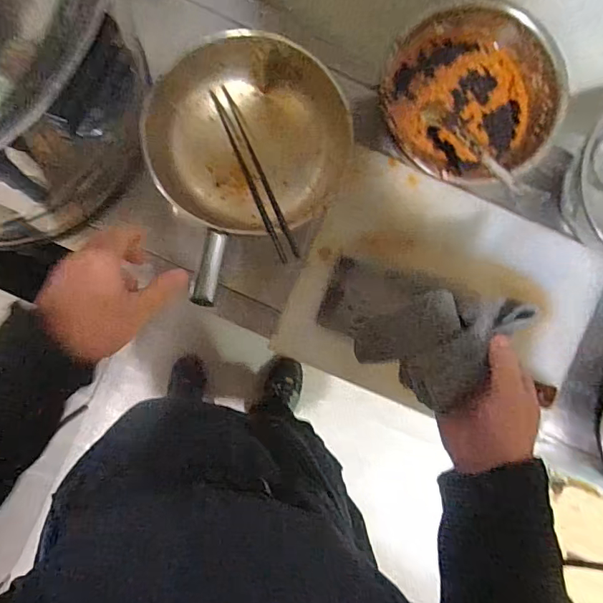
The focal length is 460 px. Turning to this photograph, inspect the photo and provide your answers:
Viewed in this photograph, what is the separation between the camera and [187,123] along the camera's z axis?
0.575 m

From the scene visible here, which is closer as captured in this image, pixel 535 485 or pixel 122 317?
pixel 122 317

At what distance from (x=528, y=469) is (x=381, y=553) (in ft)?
4.242

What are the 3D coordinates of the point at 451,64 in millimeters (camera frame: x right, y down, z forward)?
(178, -288, 600)

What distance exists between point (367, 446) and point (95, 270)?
142.3cm

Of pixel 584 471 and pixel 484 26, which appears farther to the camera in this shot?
pixel 584 471

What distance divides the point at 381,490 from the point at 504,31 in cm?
137.0

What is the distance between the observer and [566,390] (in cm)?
67.5

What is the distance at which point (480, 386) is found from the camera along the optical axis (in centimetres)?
44.5

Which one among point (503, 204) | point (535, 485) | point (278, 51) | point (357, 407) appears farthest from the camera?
point (357, 407)

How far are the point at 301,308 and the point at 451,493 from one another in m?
0.273

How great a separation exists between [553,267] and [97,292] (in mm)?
578

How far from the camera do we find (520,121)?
24.12 inches

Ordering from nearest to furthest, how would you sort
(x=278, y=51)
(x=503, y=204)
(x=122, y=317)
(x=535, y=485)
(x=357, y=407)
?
1. (x=122, y=317)
2. (x=535, y=485)
3. (x=278, y=51)
4. (x=503, y=204)
5. (x=357, y=407)

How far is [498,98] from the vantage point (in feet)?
2.003

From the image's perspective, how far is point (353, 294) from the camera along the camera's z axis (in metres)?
0.610

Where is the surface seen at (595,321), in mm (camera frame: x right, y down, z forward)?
(385, 28, 669)

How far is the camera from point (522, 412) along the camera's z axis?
0.440m

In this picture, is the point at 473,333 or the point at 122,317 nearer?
the point at 122,317

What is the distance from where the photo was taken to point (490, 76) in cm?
60.9

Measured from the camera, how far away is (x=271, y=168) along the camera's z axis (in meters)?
0.605

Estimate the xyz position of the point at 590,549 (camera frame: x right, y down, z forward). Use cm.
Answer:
(101.3, 88.6, 176.3)

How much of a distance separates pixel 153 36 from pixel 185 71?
0.444ft
